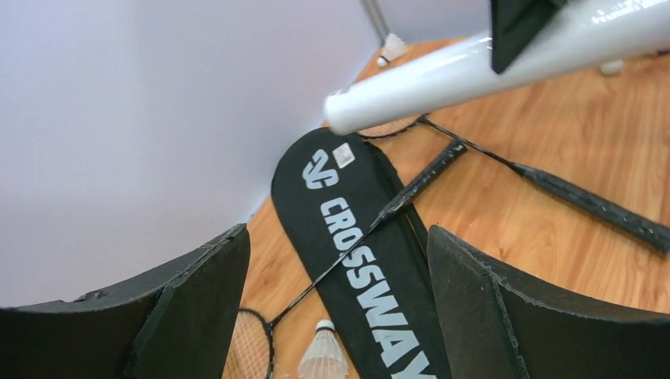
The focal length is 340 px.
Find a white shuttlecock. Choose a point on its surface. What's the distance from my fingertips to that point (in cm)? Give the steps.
Where the fingertips would meet: at (338, 232), depth ≈ 14.9 cm
White shuttlecock: at (394, 49), depth ≈ 84.7 cm
Forward = object depth - fingertip depth = 84.7 - 14.9 = 69.8 cm
Right of the fingertips ≈ 13.4 cm
Down from the fingertips ≈ -37.5 cm
Straight-line distance = √(forward² + right² + down²) = √(69.8² + 13.4² + (-37.5)²) = 80.4 cm
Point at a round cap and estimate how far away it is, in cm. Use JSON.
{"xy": [324, 324], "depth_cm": 46.5}
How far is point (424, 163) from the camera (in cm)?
58.9
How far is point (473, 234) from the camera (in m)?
0.46
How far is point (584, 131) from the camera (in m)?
0.48
